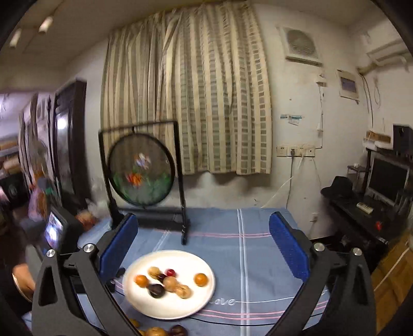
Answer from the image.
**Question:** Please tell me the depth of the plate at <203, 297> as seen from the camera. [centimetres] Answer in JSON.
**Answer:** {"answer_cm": 29.9}

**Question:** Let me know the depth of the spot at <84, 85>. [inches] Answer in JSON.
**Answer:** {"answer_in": 46.3}

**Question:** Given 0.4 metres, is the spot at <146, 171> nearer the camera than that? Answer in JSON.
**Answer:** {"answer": false}

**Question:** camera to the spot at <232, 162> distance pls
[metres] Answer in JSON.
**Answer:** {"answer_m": 1.116}

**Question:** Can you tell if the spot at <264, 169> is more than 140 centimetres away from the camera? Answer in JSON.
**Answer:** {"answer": false}

